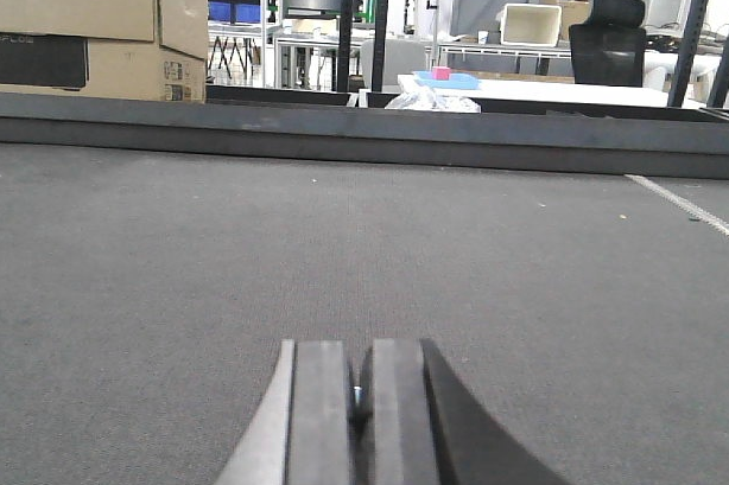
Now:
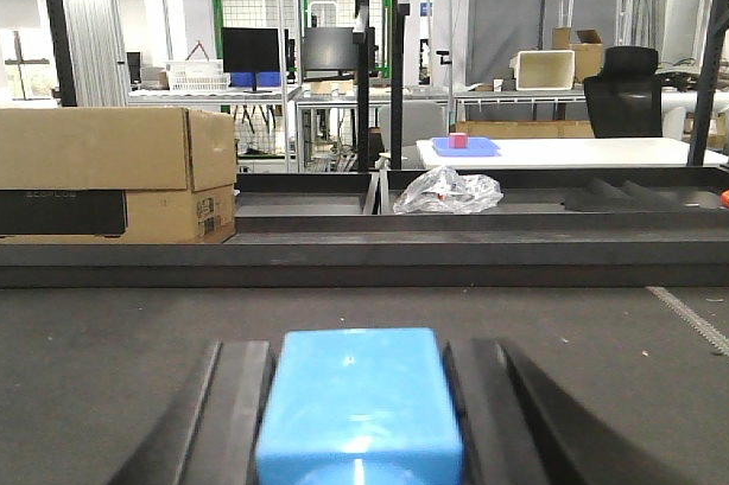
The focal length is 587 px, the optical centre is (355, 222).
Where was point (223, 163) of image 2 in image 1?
[195, 31]
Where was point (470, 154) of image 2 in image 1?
[452, 87]
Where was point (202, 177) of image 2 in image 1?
[171, 33]
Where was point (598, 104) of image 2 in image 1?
[582, 55]
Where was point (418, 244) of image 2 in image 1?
[397, 115]
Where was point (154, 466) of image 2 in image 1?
on the gripper
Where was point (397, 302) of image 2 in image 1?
[371, 172]
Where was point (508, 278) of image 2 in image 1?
[487, 158]
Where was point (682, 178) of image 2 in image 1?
[660, 117]
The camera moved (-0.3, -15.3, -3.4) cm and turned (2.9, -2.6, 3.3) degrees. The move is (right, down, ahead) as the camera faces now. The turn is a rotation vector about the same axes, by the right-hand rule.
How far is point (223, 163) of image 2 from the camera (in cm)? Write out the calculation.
Same point in image 1: (195, 31)
Lens distortion: small
Without the rotation = (195, 31) rotated by (-2.9, 2.6, -3.3) degrees = (216, 74)
Shift in y = 74 − 163 = -89 px
Pixels from centre = 74 − 222 = -148 px
Depth = (focal length × move down − pixels from centre × move ahead) ÷ shift = (587 × (-15.3) − (-148) × (-3.4)) ÷ (-89) = (-8981.1 − 503.2) ÷ (-89) = -9484.3 ÷ (-89) = 106.6 cm
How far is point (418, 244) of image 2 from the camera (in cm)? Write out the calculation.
Same point in image 1: (397, 115)
Lens distortion: small
Without the rotation = (397, 115) rotated by (-2.9, 2.6, -3.3) degrees = (418, 142)
Shift in y = 142 − 244 = -102 px
Pixels from centre = 142 − 222 = -80 px
Depth = (focal length × move down − pixels from centre × move ahead) ÷ shift = (587 × (-15.3) − (-80) × (-3.4)) ÷ (-102) = (-8981.1 − 272) ÷ (-102) = -9253.1 ÷ (-102) = 90.7 cm
